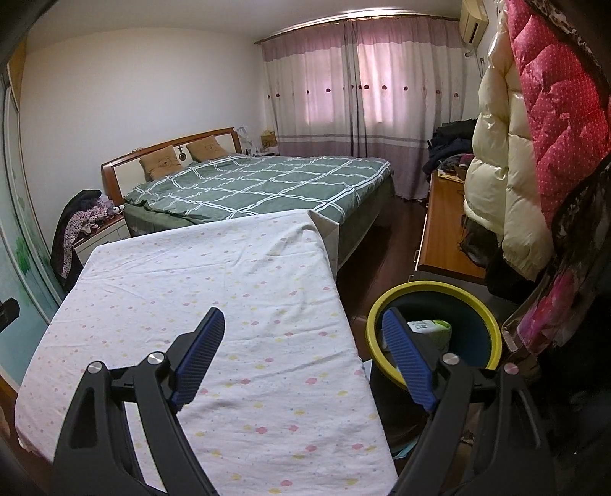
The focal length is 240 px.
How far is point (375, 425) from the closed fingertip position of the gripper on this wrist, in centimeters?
15.1

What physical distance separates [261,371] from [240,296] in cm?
13.7

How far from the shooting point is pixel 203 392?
0.206 m

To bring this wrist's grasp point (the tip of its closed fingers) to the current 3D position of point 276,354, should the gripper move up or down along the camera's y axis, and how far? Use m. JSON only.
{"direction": "down", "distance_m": 0.085}

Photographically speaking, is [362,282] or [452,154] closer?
[362,282]

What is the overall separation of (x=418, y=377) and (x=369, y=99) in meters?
3.252

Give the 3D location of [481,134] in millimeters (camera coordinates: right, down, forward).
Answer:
(330, -213, 298)

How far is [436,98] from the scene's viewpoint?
2.053 metres

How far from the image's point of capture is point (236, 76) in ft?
8.908

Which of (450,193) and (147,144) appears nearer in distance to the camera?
(450,193)

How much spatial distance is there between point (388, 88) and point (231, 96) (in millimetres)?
2181

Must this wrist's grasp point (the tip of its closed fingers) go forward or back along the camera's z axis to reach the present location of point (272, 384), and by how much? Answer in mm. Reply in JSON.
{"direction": "forward", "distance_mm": 90}

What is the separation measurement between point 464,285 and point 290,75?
11.704 ft

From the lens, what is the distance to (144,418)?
41mm

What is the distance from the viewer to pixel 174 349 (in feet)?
0.247

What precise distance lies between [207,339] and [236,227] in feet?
1.470

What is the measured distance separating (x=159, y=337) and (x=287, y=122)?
11.813 feet

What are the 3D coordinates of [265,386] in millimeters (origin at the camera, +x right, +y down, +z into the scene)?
(-39, 145, 217)

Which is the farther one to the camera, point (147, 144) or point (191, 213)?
point (147, 144)

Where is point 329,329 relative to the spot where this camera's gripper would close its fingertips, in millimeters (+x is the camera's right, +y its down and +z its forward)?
(33, 63, 151)

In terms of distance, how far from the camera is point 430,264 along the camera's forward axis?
65.6cm

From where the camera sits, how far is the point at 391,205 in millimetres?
2724

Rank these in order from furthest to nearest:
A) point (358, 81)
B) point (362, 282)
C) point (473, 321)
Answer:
point (358, 81) → point (362, 282) → point (473, 321)

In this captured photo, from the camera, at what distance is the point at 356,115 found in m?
2.655

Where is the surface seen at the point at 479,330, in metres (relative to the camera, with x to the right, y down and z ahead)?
(0.315, 0.143, 0.312)

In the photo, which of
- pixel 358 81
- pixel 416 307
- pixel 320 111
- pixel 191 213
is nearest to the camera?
pixel 416 307

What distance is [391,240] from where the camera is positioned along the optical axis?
6.793ft
